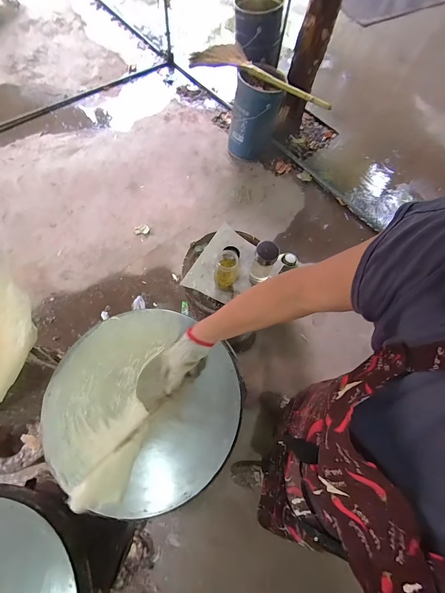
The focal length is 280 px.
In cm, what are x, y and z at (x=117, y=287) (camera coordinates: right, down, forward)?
(-59.8, -5.3, 157.1)

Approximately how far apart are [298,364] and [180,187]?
1.348m

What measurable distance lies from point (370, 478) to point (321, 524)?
26.9 centimetres

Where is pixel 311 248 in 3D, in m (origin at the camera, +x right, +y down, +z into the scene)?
(0.579, -0.310, 1.796)

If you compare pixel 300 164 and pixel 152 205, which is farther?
pixel 300 164

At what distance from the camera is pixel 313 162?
210.3cm

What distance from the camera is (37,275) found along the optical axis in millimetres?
1620

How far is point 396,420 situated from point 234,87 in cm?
270.7

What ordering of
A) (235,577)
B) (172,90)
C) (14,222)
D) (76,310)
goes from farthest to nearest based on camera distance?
(172,90) > (14,222) > (76,310) > (235,577)

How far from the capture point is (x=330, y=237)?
1782 millimetres

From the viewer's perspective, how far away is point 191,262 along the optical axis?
3.591ft

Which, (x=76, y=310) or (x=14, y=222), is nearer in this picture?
(x=76, y=310)

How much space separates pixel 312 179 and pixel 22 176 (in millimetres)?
2004

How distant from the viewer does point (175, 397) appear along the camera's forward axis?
0.570 meters

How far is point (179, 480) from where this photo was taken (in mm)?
528

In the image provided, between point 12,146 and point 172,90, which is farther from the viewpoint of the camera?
point 172,90

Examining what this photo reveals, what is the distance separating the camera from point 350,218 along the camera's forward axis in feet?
6.235

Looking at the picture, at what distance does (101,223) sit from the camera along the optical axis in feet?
5.447

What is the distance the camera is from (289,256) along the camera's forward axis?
1212 mm

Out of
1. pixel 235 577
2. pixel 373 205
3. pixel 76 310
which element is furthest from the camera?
pixel 373 205

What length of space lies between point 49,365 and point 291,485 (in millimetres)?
698

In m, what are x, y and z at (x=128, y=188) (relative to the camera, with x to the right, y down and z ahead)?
(-0.633, -0.729, 1.862)

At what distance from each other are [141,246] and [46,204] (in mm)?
817
